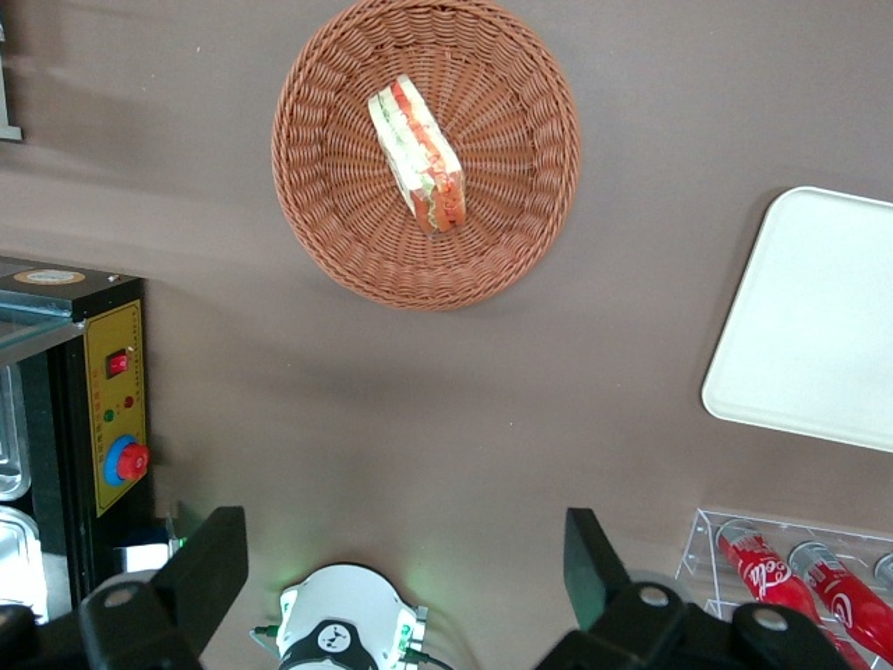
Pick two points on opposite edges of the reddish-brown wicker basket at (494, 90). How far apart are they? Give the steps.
Real span ≈ 29.3 cm
Edges: (272, 154), (579, 154)
Apparent span = 579 - 272 = 307 px
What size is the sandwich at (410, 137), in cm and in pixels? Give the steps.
Real span ≈ 14.6 cm
Edges: (386, 88), (454, 225)
Apparent span = √((454 - 386)² + (225 - 88)²) = 153 px
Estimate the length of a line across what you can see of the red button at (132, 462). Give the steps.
Real span ≈ 4.0 cm
Edges: (129, 479), (137, 443)
Apparent span = √((137 - 129)² + (479 - 443)²) = 37 px
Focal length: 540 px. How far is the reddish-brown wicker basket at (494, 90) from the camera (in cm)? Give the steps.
Depth = focal length × real span / apparent span = 540 × 29.3 / 307 = 51.5 cm
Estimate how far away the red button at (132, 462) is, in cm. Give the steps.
Depth = focal length × real span / apparent span = 540 × 4.0 / 37 = 58.4 cm
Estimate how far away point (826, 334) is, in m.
0.598
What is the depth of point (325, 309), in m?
0.620
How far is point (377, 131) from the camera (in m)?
0.506
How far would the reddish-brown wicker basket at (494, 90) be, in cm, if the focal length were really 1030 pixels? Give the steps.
Depth = focal length × real span / apparent span = 1030 × 29.3 / 307 = 98.3 cm
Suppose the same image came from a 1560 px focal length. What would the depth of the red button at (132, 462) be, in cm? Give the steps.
Depth = focal length × real span / apparent span = 1560 × 4.0 / 37 = 168.6 cm
